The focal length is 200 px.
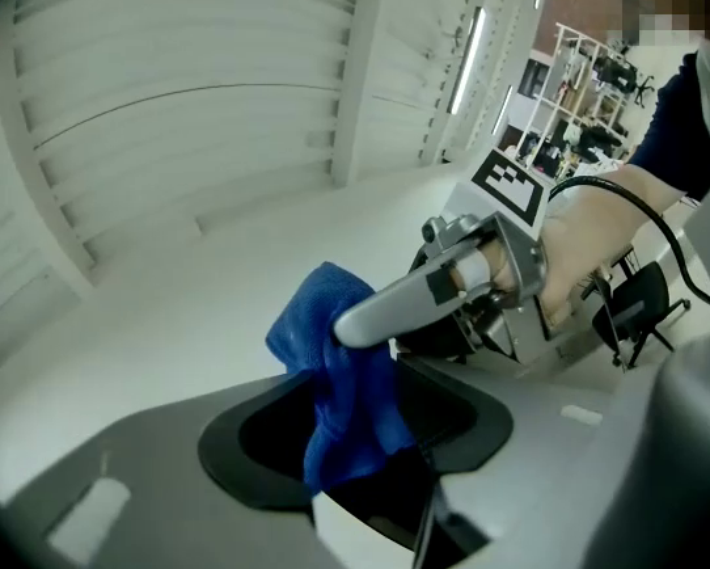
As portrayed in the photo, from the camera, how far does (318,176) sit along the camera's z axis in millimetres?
1425

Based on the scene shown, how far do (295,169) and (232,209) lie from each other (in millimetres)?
513

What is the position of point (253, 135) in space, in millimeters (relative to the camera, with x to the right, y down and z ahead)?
(-578, -824, 862)

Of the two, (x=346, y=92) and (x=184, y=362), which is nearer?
(x=184, y=362)

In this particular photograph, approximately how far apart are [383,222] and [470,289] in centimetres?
123.6

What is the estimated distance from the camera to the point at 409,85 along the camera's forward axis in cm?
131.3

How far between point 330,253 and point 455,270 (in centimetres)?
91.7

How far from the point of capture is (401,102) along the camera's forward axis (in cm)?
142.4

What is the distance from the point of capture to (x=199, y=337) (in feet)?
2.005

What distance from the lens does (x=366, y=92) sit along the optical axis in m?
0.927

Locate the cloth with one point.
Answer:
[345,380]

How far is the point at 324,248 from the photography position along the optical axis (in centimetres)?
102.6

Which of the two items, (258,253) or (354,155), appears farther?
(354,155)

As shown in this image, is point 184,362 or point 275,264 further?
point 275,264

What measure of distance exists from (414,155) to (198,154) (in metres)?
2.449

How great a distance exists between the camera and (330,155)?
1.355 metres

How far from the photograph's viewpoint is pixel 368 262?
102.3cm

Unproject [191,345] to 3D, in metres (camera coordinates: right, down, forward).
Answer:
(-0.578, 0.231, 0.586)
